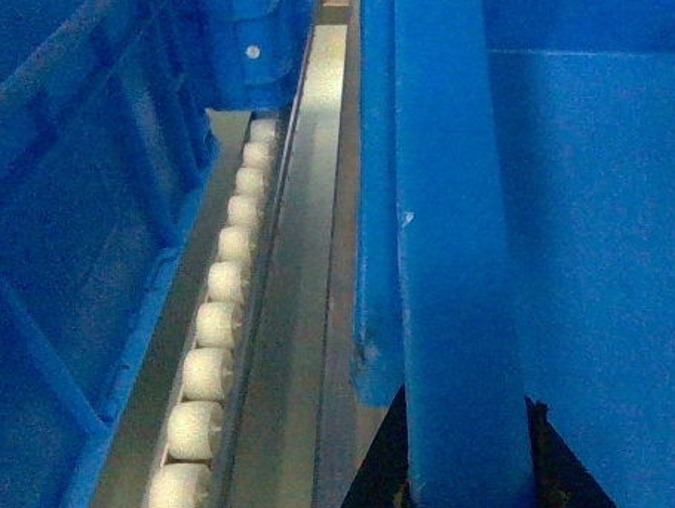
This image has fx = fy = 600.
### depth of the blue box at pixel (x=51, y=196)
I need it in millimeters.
271 millimetres.

